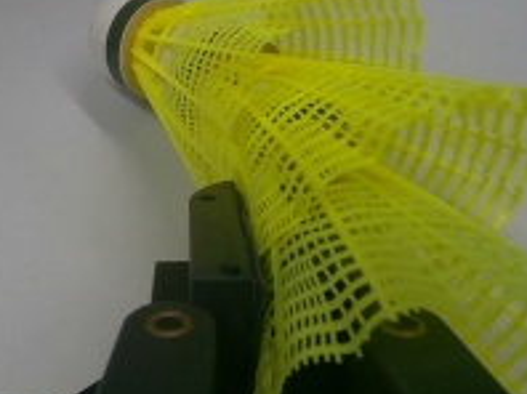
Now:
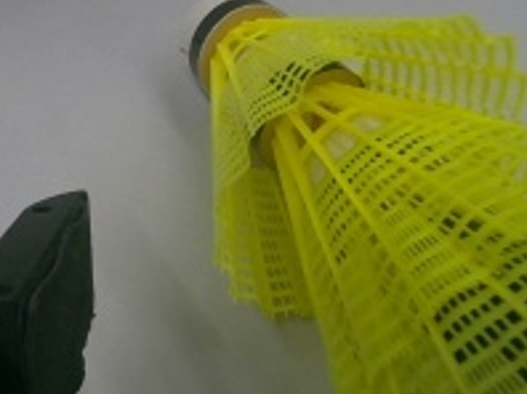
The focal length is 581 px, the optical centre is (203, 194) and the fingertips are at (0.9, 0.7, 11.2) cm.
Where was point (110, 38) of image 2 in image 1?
[14, 57]
